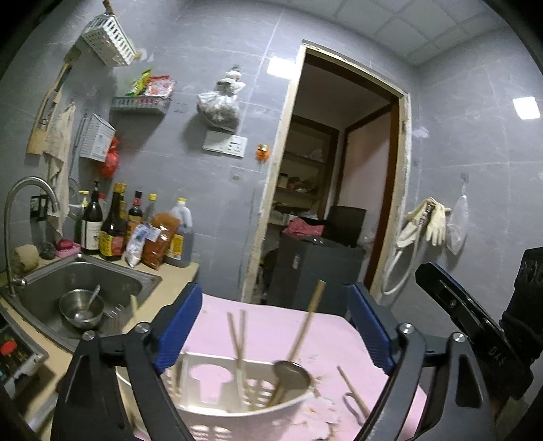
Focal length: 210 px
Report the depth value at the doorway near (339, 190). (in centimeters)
201.6

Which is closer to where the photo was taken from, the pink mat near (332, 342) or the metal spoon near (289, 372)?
metal spoon

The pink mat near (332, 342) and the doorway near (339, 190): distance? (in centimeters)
179.6

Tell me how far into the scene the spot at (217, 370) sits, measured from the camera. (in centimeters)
28.1

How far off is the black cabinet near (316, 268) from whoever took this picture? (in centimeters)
130.7

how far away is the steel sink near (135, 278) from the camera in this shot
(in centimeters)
51.4

